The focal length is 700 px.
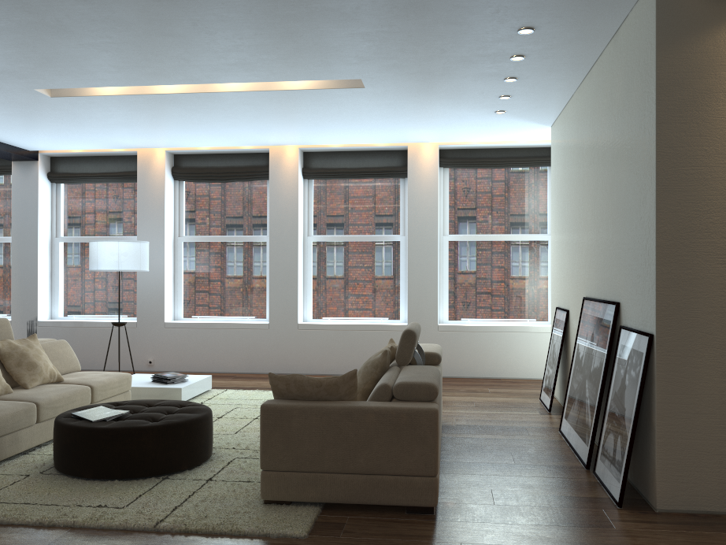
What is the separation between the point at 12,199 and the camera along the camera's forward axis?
9.73 m

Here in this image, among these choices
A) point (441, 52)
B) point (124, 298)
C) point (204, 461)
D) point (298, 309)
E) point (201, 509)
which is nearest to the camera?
point (201, 509)

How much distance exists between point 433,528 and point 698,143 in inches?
100

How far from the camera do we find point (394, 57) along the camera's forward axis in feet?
17.7

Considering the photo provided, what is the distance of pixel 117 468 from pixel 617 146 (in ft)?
12.8

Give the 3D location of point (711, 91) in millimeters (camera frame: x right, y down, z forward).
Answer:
(1929, -1000, 3861)

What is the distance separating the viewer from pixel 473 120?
7.59 m

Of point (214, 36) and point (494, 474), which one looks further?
point (214, 36)

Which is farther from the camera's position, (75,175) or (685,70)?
(75,175)

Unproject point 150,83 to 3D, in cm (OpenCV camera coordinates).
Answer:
(-187, -166, 616)

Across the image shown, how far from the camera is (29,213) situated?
9.70 meters

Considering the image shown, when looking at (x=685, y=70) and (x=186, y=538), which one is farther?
(x=685, y=70)

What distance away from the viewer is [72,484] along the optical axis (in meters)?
4.31

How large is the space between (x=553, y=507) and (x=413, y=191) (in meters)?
5.64

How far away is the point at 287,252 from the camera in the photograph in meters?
9.25

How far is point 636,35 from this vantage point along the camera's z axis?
430 cm

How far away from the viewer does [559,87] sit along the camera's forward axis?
20.4ft

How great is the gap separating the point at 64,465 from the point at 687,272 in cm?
396

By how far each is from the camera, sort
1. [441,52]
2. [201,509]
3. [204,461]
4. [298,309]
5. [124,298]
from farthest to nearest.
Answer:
[124,298] > [298,309] > [441,52] > [204,461] > [201,509]

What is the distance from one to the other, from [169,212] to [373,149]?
2935mm

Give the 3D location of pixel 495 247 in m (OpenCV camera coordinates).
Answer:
(1.76, -0.33, 9.25)

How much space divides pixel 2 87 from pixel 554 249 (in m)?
5.66

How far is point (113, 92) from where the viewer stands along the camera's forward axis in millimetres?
6554
